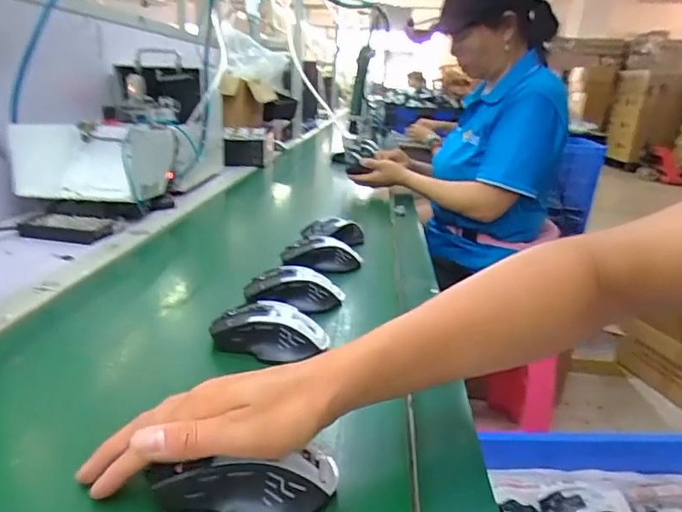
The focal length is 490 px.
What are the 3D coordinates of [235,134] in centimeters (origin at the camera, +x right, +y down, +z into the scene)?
(-31.6, -36.4, 145.1)

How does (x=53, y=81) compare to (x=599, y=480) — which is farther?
(x=53, y=81)

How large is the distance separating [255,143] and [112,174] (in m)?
0.570

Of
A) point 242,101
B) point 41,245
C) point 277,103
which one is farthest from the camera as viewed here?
point 277,103

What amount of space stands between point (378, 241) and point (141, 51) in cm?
75.7

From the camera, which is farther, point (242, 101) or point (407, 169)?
point (242, 101)

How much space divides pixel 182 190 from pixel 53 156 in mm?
267

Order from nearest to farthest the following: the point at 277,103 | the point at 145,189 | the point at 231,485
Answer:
1. the point at 231,485
2. the point at 145,189
3. the point at 277,103

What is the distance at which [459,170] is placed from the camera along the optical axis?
1081 millimetres

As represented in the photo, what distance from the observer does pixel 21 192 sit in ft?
2.856

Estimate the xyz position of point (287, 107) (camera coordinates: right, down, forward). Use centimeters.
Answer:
(-22.6, -62.7, 206.1)

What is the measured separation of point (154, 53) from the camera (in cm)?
115.5

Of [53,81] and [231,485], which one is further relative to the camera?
[53,81]

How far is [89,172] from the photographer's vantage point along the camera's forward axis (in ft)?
3.072

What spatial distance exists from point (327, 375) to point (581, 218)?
87.67 inches

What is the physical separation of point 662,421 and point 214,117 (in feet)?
5.884

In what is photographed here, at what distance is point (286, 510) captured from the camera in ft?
0.927

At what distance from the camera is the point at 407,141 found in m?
2.131

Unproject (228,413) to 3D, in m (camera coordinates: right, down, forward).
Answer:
(-0.062, 0.087, 0.269)

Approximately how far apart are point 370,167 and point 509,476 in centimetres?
69.7

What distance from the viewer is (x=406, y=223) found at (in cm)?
99.2

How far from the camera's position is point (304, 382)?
28.6 cm

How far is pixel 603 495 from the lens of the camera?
805 mm
